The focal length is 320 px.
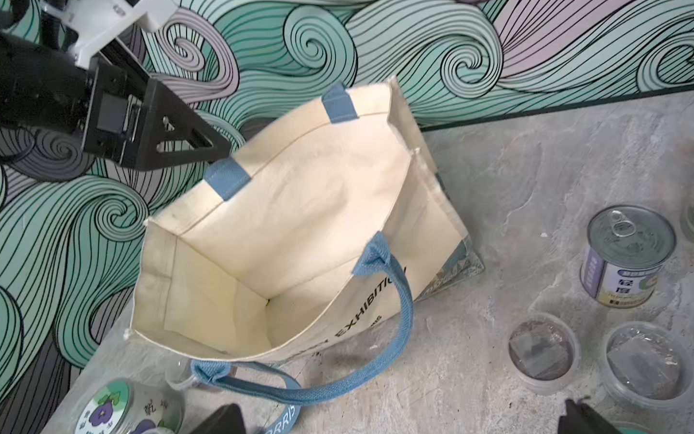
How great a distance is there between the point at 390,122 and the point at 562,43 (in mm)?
405

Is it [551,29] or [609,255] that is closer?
[609,255]

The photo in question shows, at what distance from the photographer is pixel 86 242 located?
769 mm

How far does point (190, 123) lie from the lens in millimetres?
322

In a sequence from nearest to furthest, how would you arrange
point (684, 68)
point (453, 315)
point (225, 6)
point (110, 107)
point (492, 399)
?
1. point (110, 107)
2. point (492, 399)
3. point (453, 315)
4. point (684, 68)
5. point (225, 6)

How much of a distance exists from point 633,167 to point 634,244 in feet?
0.68

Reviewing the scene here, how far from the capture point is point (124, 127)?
0.29m

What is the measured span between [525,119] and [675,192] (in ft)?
0.83

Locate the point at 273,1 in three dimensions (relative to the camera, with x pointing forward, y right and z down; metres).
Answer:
(0.624, -0.122, -0.353)

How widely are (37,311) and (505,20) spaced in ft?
3.17

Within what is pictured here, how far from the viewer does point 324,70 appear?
691 millimetres

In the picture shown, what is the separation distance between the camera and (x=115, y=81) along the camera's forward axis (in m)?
0.28

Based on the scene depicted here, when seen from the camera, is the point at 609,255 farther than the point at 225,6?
No

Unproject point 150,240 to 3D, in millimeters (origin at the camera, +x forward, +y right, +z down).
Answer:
(364, -195, 24)

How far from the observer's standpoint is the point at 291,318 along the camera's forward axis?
0.50m

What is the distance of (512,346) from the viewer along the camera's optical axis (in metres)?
0.30

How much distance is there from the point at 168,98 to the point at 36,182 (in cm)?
59.9

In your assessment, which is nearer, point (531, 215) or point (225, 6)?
point (531, 215)

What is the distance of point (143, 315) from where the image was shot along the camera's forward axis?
0.33m

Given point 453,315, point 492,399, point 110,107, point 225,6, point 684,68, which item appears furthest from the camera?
point 225,6

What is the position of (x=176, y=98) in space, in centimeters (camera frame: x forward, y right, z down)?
(30.5, -14.0, -9.1)

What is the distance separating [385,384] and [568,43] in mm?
565

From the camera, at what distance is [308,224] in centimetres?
47.0
